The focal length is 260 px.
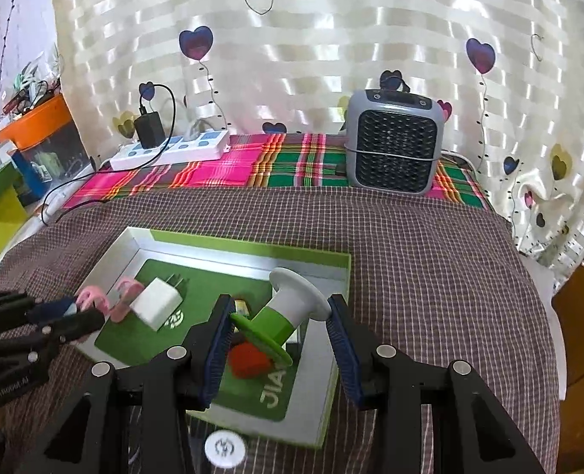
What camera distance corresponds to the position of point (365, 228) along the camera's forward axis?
280mm

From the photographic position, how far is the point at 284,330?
4.02 inches

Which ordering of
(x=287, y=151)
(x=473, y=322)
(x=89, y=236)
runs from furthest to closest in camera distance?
(x=287, y=151) → (x=89, y=236) → (x=473, y=322)

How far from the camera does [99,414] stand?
0.042 meters

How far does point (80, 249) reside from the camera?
0.277m

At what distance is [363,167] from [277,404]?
261mm

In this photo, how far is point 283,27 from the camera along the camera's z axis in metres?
0.319

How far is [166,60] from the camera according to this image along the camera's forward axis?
0.378 m

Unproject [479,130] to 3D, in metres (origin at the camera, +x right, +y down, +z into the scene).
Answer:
(0.344, -0.191, 0.358)

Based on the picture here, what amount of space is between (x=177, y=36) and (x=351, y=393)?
21.56 inches

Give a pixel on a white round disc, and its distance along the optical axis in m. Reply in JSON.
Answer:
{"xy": [225, 446], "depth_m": 0.121}

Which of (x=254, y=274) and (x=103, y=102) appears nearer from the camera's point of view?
(x=254, y=274)

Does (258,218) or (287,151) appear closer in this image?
(258,218)

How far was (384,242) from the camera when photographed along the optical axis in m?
0.262

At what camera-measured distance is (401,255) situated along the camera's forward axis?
250 mm

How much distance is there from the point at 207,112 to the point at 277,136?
14.9 centimetres

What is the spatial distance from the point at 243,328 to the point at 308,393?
0.328ft

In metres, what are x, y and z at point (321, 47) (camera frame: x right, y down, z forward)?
(0.051, -0.304, 0.339)
